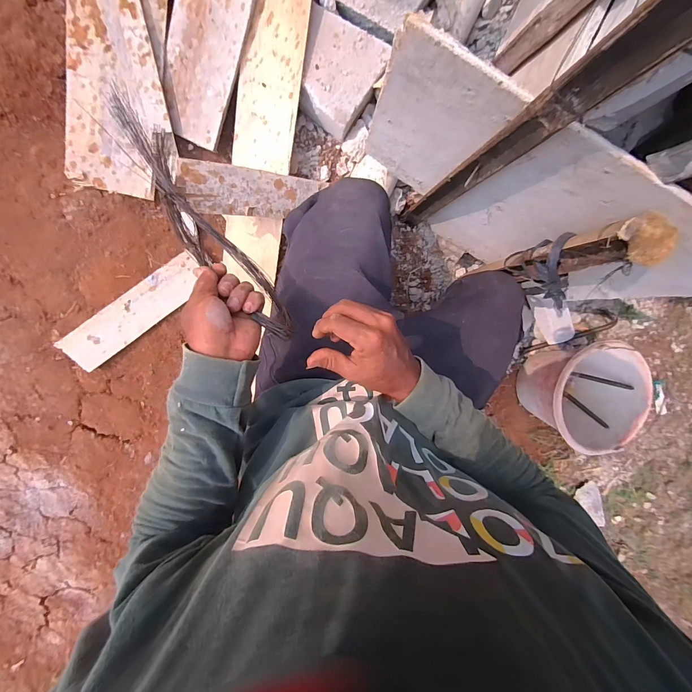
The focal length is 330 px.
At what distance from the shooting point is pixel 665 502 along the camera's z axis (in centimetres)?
108.8

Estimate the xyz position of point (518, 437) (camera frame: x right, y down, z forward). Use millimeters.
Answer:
(509, 270, 979)

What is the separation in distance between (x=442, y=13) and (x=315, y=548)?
81.2 cm

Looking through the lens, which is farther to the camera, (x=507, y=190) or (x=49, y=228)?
(x=49, y=228)

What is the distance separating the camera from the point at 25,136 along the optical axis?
1.685 feet

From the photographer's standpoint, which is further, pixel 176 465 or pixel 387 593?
pixel 176 465

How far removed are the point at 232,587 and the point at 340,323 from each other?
224 mm

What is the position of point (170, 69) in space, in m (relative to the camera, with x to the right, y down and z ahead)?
(-0.287, -0.453, 0.541)

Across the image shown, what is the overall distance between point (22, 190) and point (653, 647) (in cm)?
88.5

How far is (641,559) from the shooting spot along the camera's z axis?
109.0 centimetres

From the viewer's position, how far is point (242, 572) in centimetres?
19.4

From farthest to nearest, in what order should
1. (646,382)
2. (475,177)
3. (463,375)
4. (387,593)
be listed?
(646,382)
(463,375)
(475,177)
(387,593)

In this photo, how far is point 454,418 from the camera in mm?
365

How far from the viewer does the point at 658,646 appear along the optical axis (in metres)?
0.20

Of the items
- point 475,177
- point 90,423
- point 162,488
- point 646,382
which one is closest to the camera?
point 162,488

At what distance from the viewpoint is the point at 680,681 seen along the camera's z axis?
7.27 inches

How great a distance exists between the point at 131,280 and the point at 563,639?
28.68 inches

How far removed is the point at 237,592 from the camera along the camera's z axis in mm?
184

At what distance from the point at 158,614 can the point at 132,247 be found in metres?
0.60

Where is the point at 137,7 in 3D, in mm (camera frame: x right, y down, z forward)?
(-316, -512, 501)

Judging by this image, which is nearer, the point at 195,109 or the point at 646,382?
the point at 195,109

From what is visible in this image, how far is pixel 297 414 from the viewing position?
0.41 m

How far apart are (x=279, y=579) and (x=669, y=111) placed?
0.65 metres
